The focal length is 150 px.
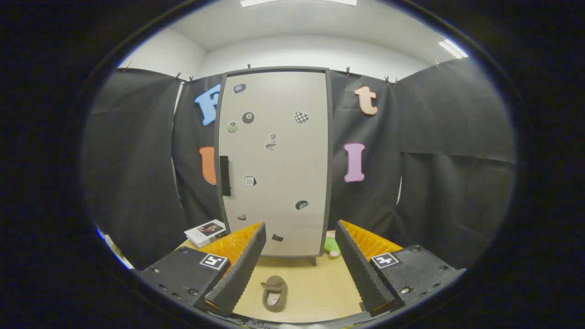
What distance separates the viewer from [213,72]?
92.7 cm

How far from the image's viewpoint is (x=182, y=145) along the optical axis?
2.999 feet

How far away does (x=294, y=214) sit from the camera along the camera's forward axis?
497 millimetres

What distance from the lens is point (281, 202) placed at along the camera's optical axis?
19.16 inches

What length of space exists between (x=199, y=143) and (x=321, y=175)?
0.977 m

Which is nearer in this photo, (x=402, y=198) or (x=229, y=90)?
(x=229, y=90)

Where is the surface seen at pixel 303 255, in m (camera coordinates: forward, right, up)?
(0.531, 0.026, -0.405)

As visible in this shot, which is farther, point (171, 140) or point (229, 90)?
point (171, 140)

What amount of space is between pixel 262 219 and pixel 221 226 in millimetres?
449

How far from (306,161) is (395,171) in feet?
3.166

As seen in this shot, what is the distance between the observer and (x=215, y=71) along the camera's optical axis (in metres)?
0.927

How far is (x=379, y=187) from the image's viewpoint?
1.062 metres

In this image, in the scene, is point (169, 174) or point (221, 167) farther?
point (169, 174)

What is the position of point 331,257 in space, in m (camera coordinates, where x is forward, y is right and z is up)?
(0.648, 0.179, -0.528)

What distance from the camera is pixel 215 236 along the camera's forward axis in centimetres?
65.2

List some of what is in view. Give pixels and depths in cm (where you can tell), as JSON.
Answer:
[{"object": "cabinet", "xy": [274, 160], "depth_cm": 46.0}, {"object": "shoe", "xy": [274, 294]}]

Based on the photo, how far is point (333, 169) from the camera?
3.434ft

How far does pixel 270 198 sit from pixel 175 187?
0.992 m
